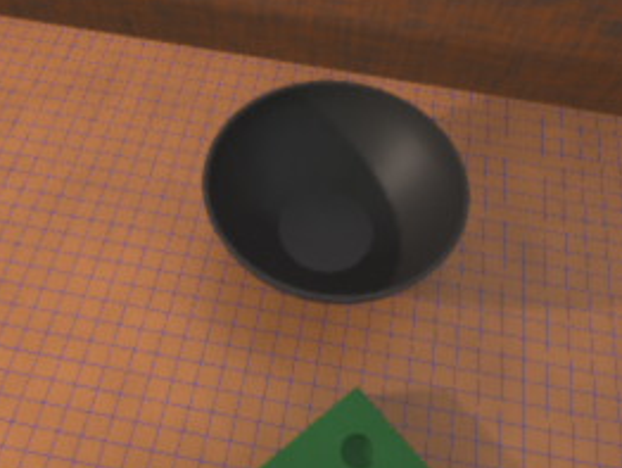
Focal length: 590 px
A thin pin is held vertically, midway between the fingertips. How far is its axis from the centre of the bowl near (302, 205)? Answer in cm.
~12.9 centimeters
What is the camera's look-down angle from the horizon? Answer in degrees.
~59 degrees
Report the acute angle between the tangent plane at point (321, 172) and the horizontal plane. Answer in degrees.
~42 degrees
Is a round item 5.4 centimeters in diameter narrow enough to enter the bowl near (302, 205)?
Yes
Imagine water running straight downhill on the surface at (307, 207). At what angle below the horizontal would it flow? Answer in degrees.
~1 degree
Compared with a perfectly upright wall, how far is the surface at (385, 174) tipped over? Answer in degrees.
~44 degrees
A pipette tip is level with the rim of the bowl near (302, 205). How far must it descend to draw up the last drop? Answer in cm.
~3.9 centimeters
